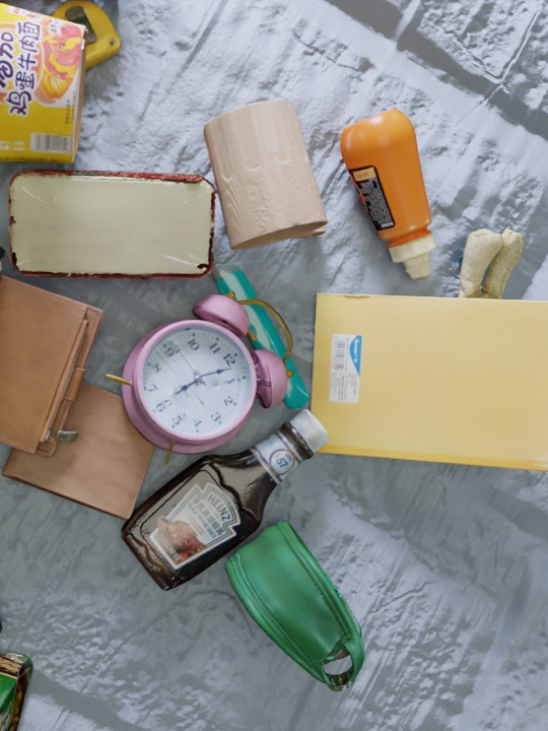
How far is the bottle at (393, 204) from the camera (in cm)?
82.4
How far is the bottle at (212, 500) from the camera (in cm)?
80.9
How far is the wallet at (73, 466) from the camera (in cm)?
79.8
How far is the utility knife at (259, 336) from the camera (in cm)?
83.2
